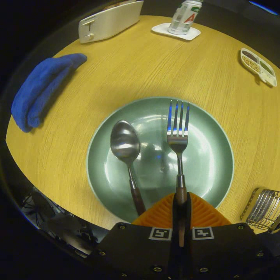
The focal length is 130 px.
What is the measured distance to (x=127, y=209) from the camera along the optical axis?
0.16 metres

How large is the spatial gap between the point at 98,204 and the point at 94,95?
207mm

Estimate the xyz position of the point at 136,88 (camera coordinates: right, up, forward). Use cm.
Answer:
(-1.3, 10.0, 20.3)

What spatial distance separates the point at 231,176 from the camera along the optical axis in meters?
0.14

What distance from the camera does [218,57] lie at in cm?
21.3

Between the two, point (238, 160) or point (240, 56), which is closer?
point (238, 160)

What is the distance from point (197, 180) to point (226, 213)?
116 mm

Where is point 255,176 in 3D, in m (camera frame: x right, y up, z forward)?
(0.223, -0.090, 0.161)

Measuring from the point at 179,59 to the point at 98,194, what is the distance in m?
0.32

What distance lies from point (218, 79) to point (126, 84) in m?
0.19

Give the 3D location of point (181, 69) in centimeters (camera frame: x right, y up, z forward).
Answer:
(6.9, 16.7, 20.8)

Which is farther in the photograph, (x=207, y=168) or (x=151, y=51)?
(x=151, y=51)

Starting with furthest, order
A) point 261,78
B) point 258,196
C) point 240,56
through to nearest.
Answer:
point 240,56 → point 261,78 → point 258,196

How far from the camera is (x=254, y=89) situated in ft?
0.64

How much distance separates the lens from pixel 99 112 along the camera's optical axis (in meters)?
0.20

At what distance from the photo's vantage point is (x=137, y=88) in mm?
203

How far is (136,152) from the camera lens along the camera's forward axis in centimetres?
14.6

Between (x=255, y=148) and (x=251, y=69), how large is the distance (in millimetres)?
271

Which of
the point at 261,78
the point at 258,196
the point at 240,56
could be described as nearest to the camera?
the point at 258,196

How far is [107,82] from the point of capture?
0.685 ft

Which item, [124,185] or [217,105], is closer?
[124,185]

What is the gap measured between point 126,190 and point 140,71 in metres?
0.24

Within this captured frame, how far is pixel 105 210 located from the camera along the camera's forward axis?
0.17 meters
